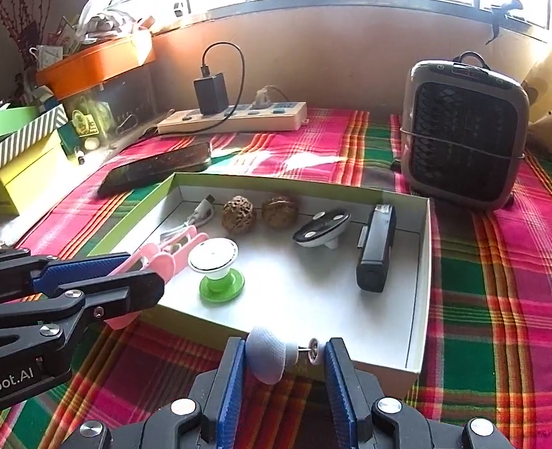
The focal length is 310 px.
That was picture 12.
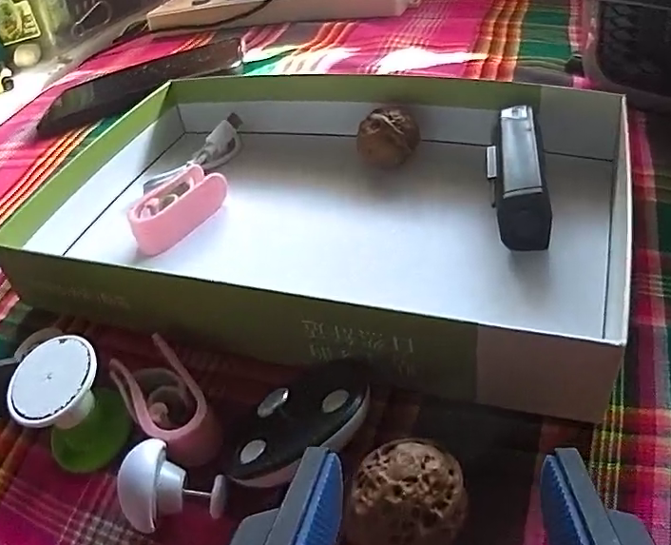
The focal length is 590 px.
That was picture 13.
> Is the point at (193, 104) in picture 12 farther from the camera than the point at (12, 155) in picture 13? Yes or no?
yes
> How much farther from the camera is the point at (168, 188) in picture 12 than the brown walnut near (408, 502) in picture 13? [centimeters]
17.5 centimeters
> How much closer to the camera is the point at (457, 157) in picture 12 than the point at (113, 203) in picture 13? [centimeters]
4.7 centimeters
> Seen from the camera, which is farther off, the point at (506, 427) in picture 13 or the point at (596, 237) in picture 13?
the point at (596, 237) in picture 13
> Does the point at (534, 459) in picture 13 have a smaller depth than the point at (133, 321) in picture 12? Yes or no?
yes
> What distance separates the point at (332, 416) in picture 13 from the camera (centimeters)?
14.5 centimeters
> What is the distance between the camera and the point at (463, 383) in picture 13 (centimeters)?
15.7 centimeters
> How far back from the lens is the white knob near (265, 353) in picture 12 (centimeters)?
10.3 centimeters
